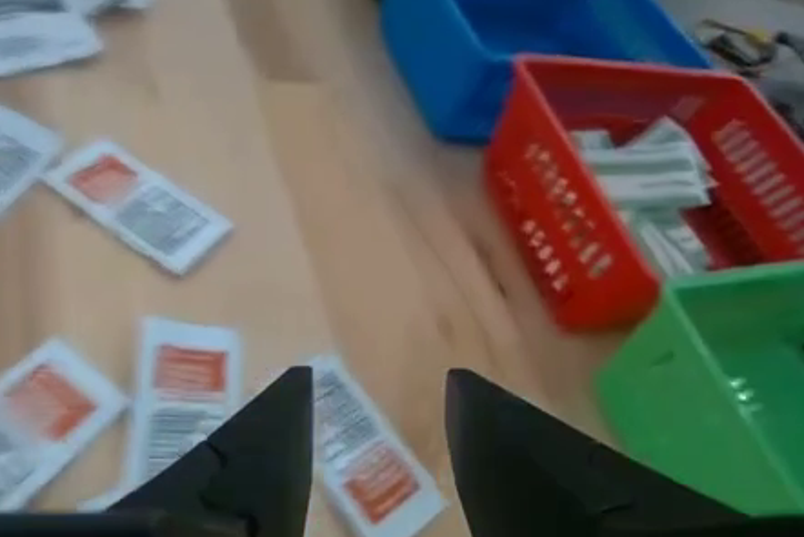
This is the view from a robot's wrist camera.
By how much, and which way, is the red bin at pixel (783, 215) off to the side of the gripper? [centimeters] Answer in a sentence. The horizontal offset in the image from the tool tip to the red bin at pixel (783, 215) is 20.7 centimeters right.
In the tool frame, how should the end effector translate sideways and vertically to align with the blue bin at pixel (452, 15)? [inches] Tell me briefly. Shift 1.7 inches right and 3.0 inches up.
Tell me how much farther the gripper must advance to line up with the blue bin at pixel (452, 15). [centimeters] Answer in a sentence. The fingertips would come level with the blue bin at pixel (452, 15) after a forward move of 17.9 centimeters.
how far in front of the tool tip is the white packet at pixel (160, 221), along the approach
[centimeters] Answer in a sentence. Looking down the gripper's axis, the fingertips are behind the white packet at pixel (160, 221) by 11.3 centimeters.
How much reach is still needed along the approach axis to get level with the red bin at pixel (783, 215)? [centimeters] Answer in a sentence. The approach-axis offset between the TCP and the red bin at pixel (783, 215) is 17.9 centimeters.
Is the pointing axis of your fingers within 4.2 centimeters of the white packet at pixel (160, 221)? no
